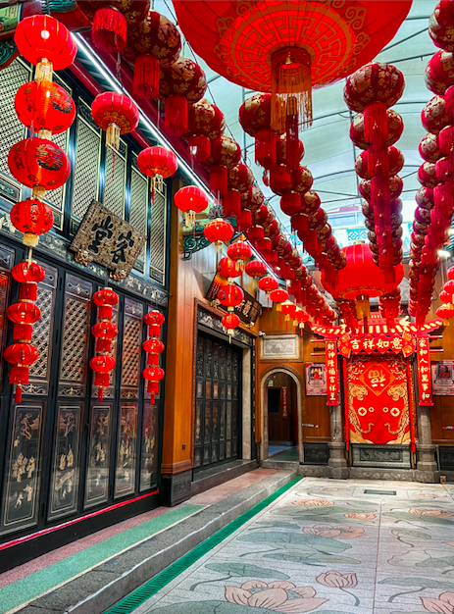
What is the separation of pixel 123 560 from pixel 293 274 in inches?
174

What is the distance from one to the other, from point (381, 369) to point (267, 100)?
29.4ft

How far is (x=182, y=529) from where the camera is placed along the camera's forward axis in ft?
16.2

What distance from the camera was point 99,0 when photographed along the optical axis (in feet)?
6.80

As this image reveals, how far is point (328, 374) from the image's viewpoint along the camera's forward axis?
10609 millimetres

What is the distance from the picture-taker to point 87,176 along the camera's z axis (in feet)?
16.3

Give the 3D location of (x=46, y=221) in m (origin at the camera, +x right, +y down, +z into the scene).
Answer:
(-1.27, -0.60, 3.21)

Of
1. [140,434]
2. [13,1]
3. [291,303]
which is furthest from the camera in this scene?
[291,303]

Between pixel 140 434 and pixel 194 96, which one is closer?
pixel 194 96

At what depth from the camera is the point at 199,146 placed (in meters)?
3.21

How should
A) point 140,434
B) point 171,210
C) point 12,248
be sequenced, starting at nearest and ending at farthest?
point 12,248 < point 140,434 < point 171,210

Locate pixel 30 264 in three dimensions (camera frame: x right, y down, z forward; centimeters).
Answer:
(-153, -33, 356)

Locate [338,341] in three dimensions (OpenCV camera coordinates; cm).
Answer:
(262, 82, 1072)

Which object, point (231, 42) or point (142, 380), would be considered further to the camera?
point (142, 380)

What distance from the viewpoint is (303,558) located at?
451 cm

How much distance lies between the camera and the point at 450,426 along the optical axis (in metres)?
9.92

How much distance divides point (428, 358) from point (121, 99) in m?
9.09

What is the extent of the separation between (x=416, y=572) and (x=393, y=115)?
3.87 m

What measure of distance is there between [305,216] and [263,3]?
9.41ft

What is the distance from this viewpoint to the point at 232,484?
841cm

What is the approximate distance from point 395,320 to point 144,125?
739 centimetres

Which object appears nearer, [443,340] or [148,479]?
[148,479]

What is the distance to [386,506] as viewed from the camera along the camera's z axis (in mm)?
7270
